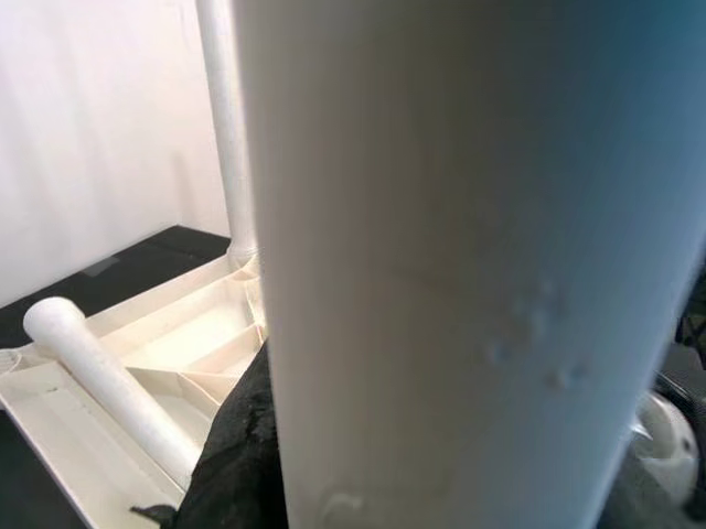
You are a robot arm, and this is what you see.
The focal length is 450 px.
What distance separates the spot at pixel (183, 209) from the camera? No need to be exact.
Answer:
85 centimeters
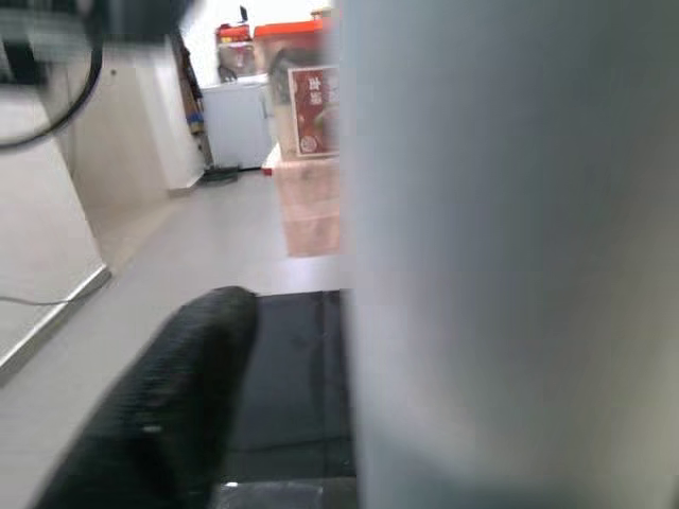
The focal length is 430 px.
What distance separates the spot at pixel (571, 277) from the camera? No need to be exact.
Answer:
5 centimeters
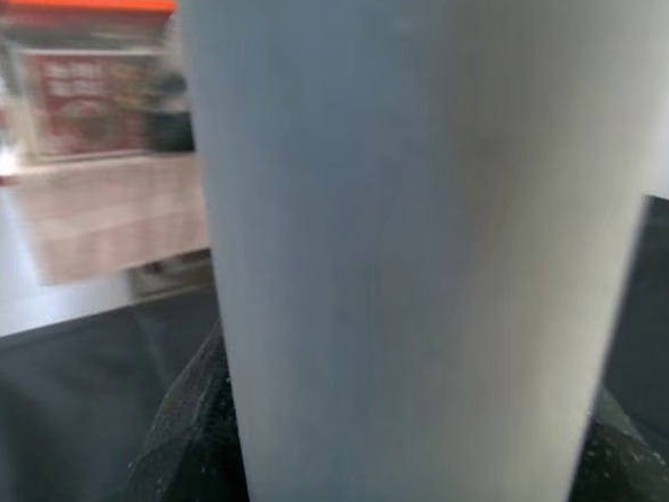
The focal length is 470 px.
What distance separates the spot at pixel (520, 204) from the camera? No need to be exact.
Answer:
4 centimeters
